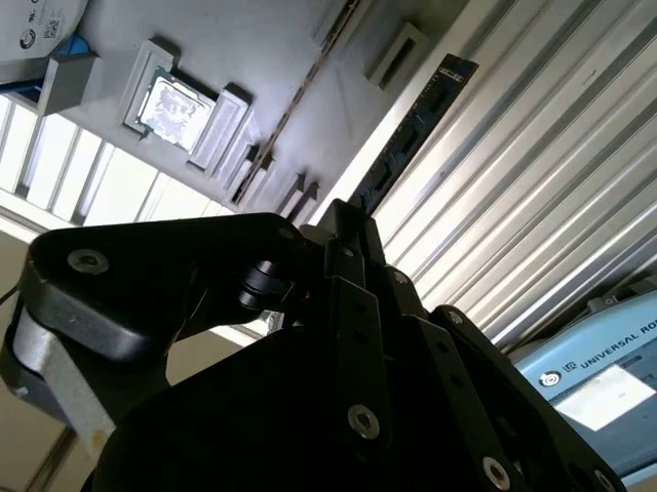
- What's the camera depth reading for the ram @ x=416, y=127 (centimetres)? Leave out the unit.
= 15
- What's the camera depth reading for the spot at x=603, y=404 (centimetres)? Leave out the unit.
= 34
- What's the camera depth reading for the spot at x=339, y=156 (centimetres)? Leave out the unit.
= 27
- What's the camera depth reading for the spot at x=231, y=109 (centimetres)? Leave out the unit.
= 24
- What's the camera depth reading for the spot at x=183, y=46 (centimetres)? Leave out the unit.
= 23
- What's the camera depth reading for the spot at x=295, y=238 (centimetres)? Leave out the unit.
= 11
